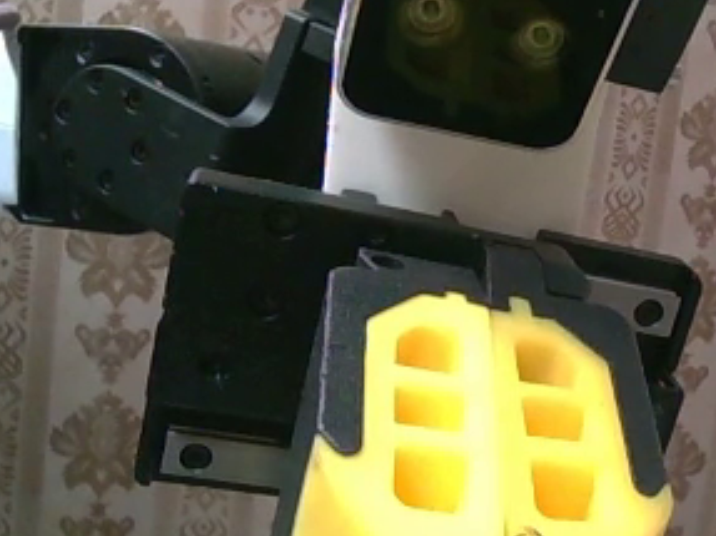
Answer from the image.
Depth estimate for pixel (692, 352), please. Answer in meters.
0.748

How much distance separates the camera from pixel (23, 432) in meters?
0.697

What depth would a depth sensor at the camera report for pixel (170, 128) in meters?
0.262

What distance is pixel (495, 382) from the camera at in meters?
0.141

